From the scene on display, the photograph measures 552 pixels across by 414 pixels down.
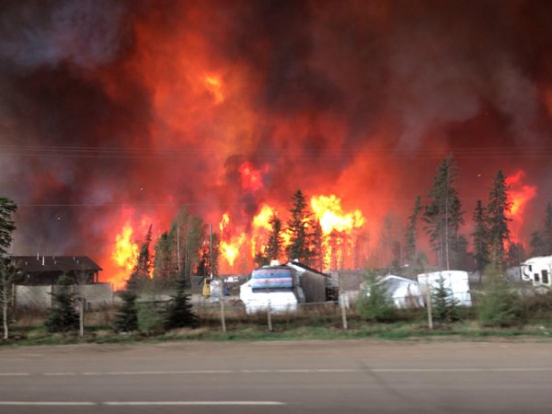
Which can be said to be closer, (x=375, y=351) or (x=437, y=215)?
(x=375, y=351)

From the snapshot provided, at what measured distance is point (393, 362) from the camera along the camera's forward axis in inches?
480

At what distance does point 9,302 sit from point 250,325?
10.2 meters

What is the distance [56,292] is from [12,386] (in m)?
11.6

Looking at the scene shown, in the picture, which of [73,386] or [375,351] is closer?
[73,386]

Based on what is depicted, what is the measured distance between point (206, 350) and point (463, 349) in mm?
7996

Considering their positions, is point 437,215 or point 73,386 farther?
point 437,215

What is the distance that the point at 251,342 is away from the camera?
17359 mm

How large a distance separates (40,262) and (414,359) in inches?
2363

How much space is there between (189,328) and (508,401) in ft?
46.8

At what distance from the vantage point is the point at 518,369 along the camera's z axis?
10781 mm

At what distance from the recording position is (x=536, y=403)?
7.79m

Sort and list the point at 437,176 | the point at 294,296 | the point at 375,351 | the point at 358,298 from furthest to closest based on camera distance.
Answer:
the point at 437,176 > the point at 294,296 > the point at 358,298 > the point at 375,351

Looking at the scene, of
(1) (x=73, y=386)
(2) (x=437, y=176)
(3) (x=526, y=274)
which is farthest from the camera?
(2) (x=437, y=176)

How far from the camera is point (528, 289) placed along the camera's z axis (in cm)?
2159

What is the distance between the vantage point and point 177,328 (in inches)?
790

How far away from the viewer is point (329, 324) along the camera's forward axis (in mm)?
20141

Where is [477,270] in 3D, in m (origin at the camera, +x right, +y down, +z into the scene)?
(27.02, 8.53, 64.62)

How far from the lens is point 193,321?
67.1 feet

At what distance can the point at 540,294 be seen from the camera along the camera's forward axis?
70.6 feet

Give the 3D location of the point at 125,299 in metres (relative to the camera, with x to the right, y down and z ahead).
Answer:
(-6.22, 3.82, 20.00)

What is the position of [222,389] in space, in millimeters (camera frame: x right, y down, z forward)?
(-1015, 3468, 9172)

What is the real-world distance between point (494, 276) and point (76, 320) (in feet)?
56.6
